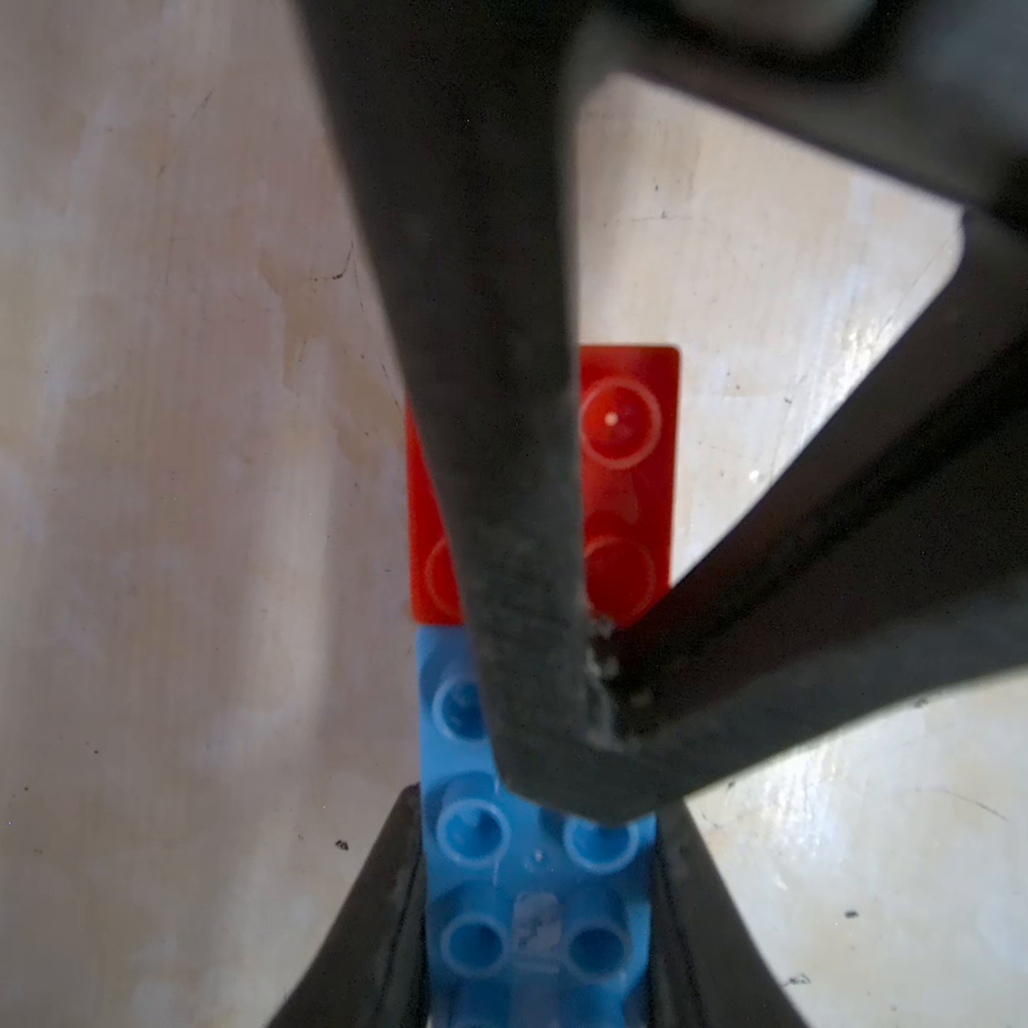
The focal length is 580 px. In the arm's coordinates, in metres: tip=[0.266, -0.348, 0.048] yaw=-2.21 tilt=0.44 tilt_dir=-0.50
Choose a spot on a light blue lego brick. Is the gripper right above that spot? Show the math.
Light blue lego brick: at (537, 891)
Going straight down, the gripper lands at: (525, 817)
Gap right in the image ≈ 0.003 m
Gap up in the image ≈ 0.003 m
Image right, in the arm's axes = (cos(yaw), sin(yaw)) = (cos(-2.21), sin(-2.21)) = (-0.597, -0.803)
Image up, in the arm's axes = (-sin(yaw), cos(yaw)) = (0.803, -0.597)
Move = gap right × image right + gap up × image up = 0.003 × (-0.597, -0.803) + 0.003 × (0.803, -0.597) = (0.001, -0.004) m
New position = tip + move = (0.266, -0.348) + (0.001, -0.004) = (0.267, -0.352) m
Length of the move = √(0.001² + (-0.004)²) = 0.004 m
Lined up (within 0.02 m)? 0.004 < 0.02, so yes
